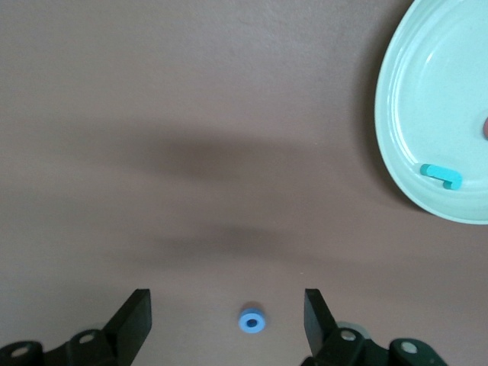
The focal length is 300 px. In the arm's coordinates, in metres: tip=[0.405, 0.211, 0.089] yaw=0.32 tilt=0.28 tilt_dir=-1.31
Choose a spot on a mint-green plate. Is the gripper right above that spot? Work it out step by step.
Mint-green plate: at (431, 108)
Spot straight below the gripper: (235, 220)
Gap right in the image ≈ 0.148 m
Gap up in the image ≈ 0.089 m
Image right, in the arm's axes = (cos(yaw), sin(yaw)) = (cos(0.32), sin(0.32)) = (0.949, 0.315)
Image up, in the arm's axes = (-sin(yaw), cos(yaw)) = (-0.315, 0.949)
Move = gap right × image right + gap up × image up = 0.148 × (0.949, 0.315) + 0.089 × (-0.315, 0.949) = (0.112, 0.131) m
New position = tip + move = (0.405, 0.211) + (0.112, 0.131) = (0.517, 0.342) m
Distance to move = √(0.112² + 0.131²) = 0.172 m
Lined up (within 0.02 m)? 0.172 ≥ 0.02, so no
